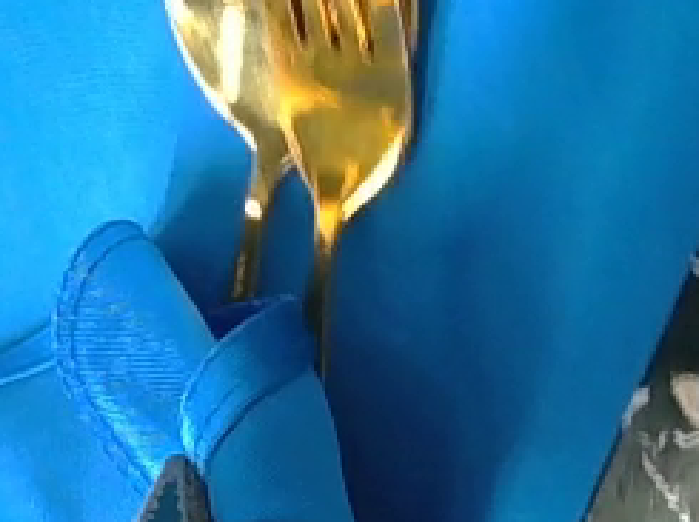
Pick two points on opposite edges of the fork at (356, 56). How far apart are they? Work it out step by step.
Real size: about 1.8 cm
Edge pixels: (275, 71), (407, 48)
Size in pixels = sqrt((407 - 275)^2 + (71 - 48)^2) = 134 px
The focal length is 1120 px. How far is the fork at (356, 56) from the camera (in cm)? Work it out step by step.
Depth = focal length * real size / size in pixels = 1120 * 1.8 / 134 = 15.0 cm
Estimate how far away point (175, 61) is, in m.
0.18
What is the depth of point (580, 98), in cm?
13.8
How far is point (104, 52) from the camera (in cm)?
18.8
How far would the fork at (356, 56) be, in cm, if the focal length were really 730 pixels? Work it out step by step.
Depth = focal length * real size / size in pixels = 730 * 1.8 / 134 = 9.8 cm
